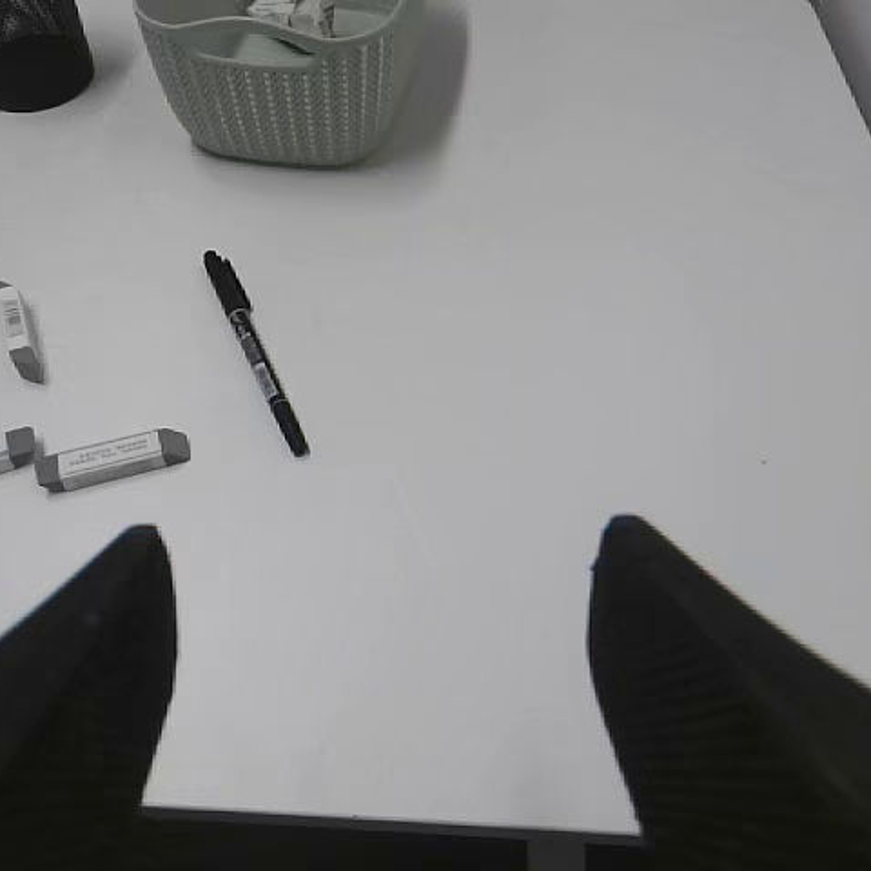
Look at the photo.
Would a gripper nudging the eraser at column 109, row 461 straight to the image's closest side edge push it left or right? Left.
To move the eraser off the picture by the shortest route, should it be slid left or right? Left.
